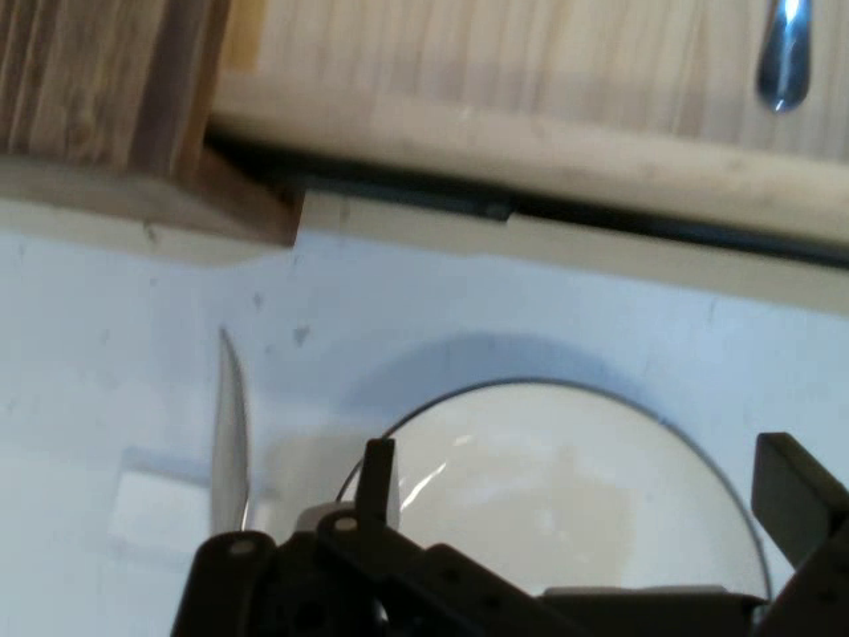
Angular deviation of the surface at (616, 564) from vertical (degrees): 84
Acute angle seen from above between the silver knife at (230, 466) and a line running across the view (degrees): 85
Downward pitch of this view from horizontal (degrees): 81
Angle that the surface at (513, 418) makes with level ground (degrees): 31
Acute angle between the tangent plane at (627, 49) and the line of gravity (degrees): 88
